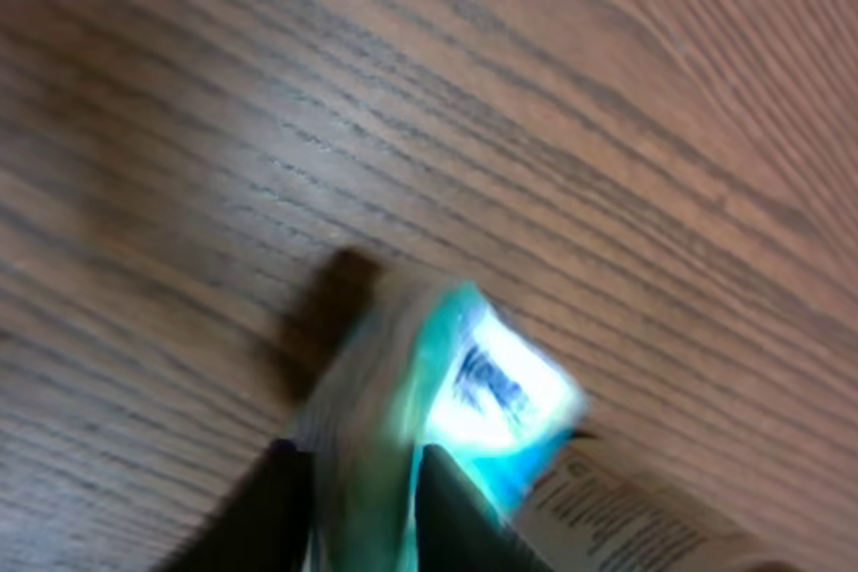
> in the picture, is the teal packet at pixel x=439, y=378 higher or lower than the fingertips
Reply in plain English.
The teal packet at pixel x=439, y=378 is higher in the picture.
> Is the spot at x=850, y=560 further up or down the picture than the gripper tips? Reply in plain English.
The spot at x=850, y=560 is further down in the picture.
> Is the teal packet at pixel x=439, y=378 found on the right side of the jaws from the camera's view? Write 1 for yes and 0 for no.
1
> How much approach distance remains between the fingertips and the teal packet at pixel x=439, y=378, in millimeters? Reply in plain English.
In the pointing direction, the distance still to close between the jaws and the teal packet at pixel x=439, y=378 is 7 millimeters.
